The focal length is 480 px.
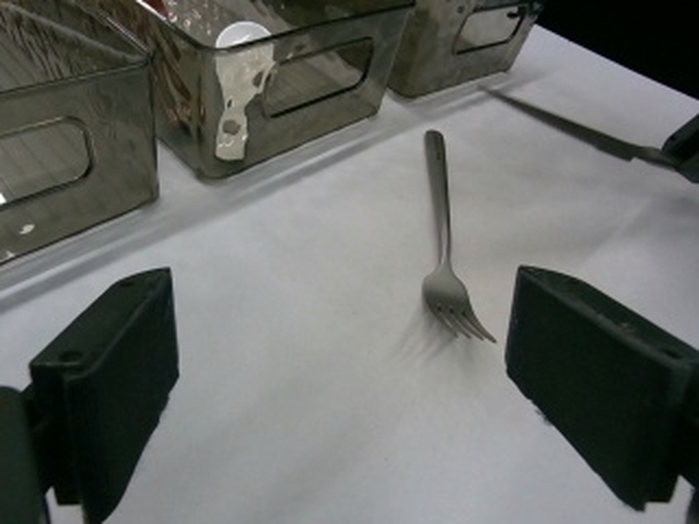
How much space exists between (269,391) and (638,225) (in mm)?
267

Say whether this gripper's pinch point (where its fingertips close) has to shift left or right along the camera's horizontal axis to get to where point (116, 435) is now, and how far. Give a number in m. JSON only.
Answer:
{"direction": "left", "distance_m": 0.034}

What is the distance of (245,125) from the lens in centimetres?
24.0

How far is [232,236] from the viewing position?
0.235 meters

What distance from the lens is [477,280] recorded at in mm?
255

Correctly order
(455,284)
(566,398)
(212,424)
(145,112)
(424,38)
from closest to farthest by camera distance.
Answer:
1. (566,398)
2. (212,424)
3. (145,112)
4. (455,284)
5. (424,38)

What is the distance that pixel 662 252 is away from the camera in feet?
1.015

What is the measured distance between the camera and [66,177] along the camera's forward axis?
0.231 m

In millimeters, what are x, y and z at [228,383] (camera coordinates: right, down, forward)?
(-48, 48, 184)

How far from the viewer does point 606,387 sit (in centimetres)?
8.0

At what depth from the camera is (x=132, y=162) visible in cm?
20.7

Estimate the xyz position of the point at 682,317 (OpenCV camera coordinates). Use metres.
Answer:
(0.179, 0.030, 0.273)

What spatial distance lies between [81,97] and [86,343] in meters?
0.141

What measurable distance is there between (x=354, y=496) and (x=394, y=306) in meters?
0.090

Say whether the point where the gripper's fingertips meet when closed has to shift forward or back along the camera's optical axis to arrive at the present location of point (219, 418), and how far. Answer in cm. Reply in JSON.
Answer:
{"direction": "forward", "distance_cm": 6.0}

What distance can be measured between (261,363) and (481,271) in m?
0.131

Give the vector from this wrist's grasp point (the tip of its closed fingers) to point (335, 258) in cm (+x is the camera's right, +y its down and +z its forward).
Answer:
(-0.7, -0.9, 12.8)

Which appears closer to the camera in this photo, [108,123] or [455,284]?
[108,123]

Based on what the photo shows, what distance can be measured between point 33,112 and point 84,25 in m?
0.087

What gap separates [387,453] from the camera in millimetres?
182

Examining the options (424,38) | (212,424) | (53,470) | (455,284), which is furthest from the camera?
(424,38)

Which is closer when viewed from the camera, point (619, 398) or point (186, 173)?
point (619, 398)

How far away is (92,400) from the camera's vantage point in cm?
6.2

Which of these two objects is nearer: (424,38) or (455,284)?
(455,284)

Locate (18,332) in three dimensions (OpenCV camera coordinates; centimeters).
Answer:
(-13.1, 2.8, 17.5)

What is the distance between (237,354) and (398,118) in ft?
0.728

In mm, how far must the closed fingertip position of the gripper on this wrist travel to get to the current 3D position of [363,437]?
92
